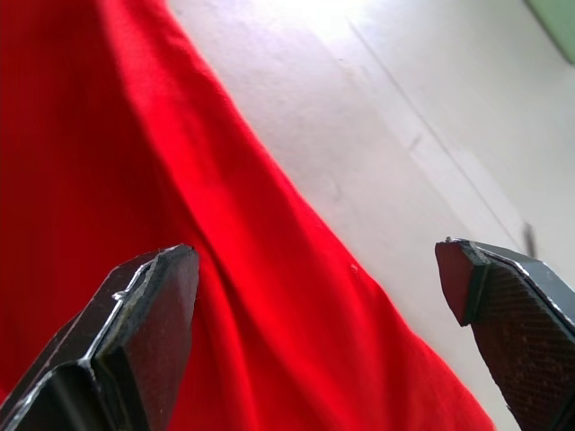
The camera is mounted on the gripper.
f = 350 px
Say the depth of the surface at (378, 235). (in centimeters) 18.7 cm, roughly.
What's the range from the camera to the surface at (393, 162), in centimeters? Roughly 20.6 cm.
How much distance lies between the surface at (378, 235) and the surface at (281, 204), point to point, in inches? Best guess: 2.4 in.
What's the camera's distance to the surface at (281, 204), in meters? I'd say 0.158 m.
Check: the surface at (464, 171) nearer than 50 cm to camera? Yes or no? yes
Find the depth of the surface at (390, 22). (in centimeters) Depth: 23.5 cm.
